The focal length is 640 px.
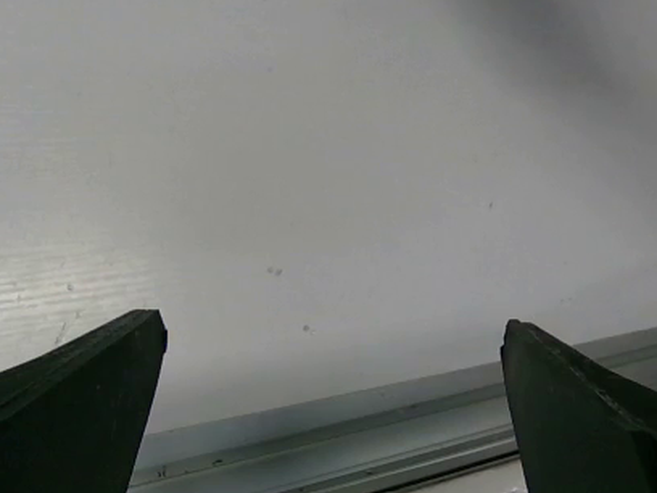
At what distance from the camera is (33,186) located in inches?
14.07

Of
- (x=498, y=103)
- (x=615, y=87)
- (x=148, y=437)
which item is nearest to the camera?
(x=148, y=437)

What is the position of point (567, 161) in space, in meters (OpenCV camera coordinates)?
(0.180, -0.064, 0.469)

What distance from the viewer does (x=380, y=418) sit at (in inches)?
16.05

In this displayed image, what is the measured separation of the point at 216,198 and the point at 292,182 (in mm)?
49

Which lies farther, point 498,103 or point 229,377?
point 498,103

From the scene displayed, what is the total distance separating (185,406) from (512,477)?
0.723 ft

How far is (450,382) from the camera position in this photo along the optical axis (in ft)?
1.377

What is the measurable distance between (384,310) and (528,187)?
146mm

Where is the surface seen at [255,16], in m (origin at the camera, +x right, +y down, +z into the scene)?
(-0.047, -0.148, 0.411)

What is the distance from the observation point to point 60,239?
35.8cm

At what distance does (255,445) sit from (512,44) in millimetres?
338

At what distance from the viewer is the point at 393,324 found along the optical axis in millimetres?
410

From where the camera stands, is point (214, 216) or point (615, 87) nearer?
point (214, 216)

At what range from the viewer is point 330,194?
40.9cm

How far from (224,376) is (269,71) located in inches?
7.59

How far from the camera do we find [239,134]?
39.7 centimetres

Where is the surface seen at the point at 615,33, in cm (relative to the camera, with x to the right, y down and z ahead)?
(23.2, -17.2, 50.1)

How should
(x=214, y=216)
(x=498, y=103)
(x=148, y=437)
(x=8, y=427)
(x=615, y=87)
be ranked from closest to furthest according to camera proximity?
1. (x=8, y=427)
2. (x=148, y=437)
3. (x=214, y=216)
4. (x=498, y=103)
5. (x=615, y=87)

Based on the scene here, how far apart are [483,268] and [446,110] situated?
114 mm

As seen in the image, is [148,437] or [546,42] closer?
[148,437]

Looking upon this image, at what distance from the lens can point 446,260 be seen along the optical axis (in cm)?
42.7

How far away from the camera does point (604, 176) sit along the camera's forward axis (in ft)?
1.567
